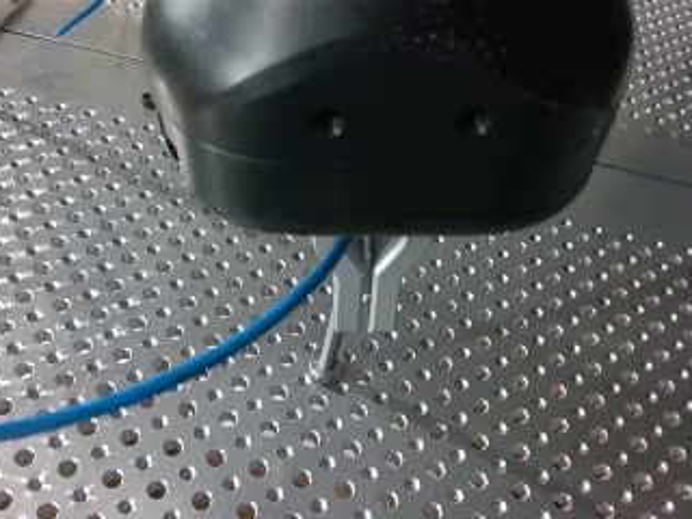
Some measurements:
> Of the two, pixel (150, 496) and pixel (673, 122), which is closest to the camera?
Looks like pixel (150, 496).
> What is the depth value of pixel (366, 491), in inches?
Pixel (366, 491) sits about 11.6 inches away.
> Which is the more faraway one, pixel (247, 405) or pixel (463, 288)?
Pixel (463, 288) is farther.
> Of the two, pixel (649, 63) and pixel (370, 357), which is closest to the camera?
That's pixel (370, 357).
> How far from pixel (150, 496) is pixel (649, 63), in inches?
About 21.0 inches apart.
